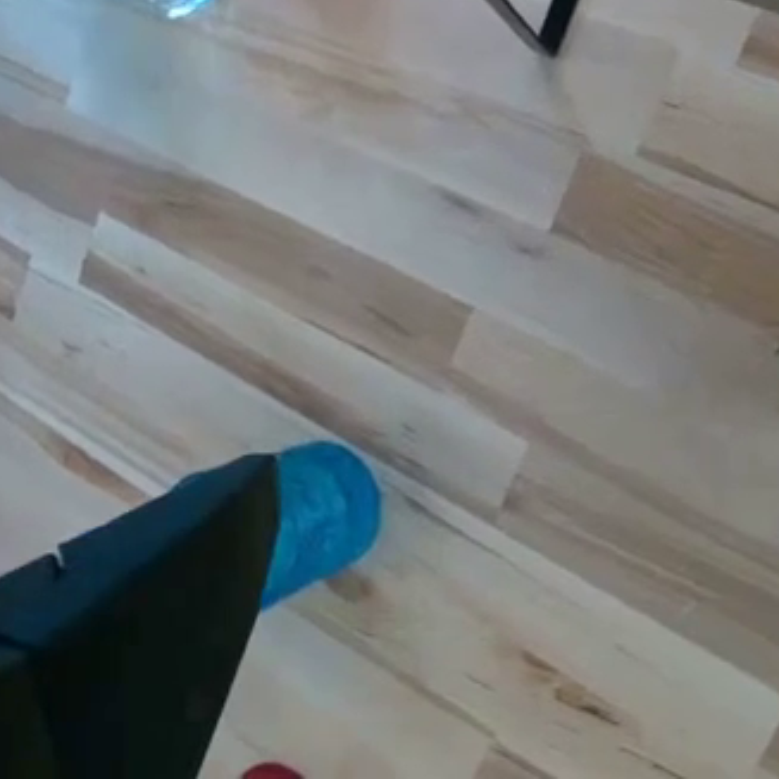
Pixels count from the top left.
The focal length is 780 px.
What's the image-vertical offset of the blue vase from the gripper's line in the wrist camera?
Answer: It's 12.7 centimetres down.
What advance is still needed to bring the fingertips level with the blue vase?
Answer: It's 18.8 centimetres.
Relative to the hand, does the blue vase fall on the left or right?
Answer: Looks like left.
